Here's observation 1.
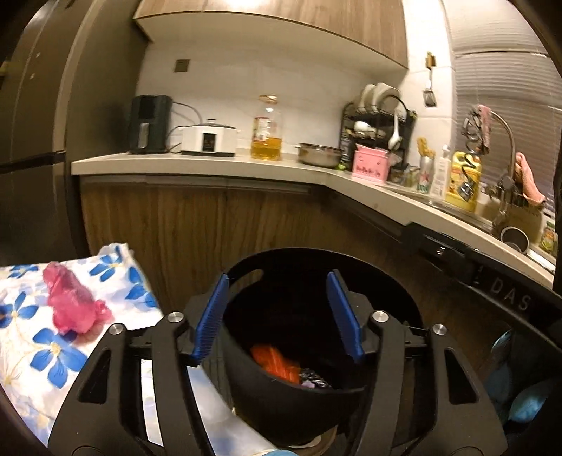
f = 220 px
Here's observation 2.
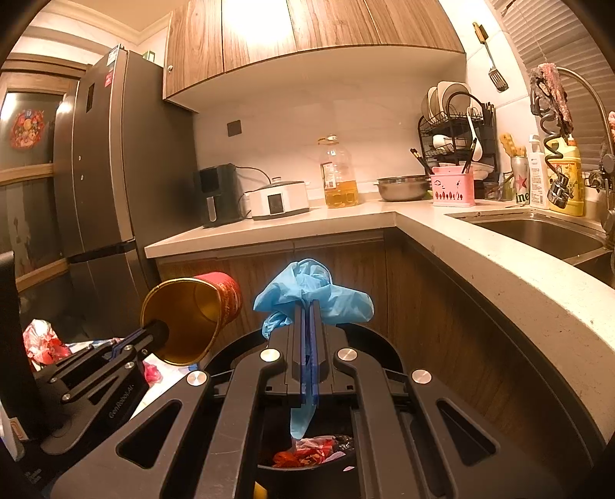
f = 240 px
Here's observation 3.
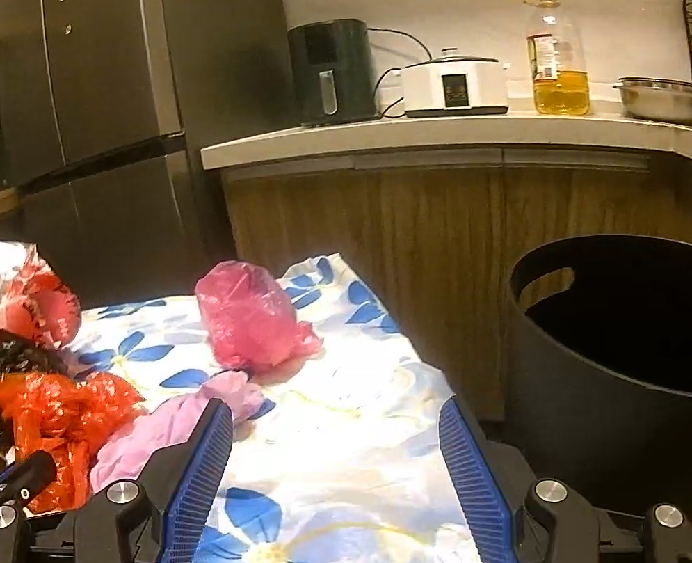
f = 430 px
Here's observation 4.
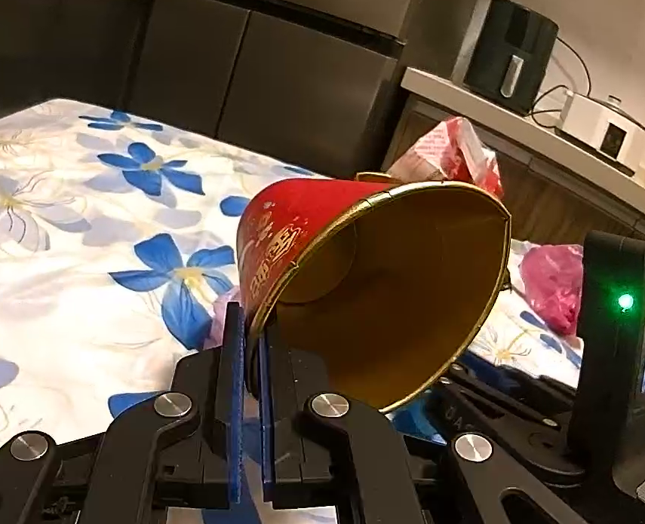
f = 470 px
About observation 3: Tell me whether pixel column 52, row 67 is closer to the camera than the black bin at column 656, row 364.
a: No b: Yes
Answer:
a
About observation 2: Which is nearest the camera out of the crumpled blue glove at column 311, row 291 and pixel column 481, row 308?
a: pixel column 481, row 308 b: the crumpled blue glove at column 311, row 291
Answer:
b
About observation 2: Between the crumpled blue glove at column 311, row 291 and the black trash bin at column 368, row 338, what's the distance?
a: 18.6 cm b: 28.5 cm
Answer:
a
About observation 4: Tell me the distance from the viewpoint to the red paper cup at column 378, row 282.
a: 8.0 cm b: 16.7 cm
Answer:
b
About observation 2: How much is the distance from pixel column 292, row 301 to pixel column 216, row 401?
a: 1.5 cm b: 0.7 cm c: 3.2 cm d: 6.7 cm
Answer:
d
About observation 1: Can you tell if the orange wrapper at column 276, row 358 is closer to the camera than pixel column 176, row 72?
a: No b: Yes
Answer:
b
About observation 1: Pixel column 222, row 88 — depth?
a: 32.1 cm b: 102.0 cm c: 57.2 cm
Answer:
b
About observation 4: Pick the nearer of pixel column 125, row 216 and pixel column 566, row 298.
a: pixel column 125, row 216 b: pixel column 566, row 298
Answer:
a
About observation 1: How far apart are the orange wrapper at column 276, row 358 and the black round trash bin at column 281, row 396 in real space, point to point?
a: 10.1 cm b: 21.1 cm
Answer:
b
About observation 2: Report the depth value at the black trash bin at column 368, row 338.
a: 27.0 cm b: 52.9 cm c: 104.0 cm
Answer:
a
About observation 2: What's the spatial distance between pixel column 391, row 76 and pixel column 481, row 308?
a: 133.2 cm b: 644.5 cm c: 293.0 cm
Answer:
a
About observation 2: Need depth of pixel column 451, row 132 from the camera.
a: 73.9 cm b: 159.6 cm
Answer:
a
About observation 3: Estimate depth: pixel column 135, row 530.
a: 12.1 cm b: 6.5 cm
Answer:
b
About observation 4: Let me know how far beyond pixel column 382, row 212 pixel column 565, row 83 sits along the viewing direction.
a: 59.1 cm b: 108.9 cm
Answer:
b
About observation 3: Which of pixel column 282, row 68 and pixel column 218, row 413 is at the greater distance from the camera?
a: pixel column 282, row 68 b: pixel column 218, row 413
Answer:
a
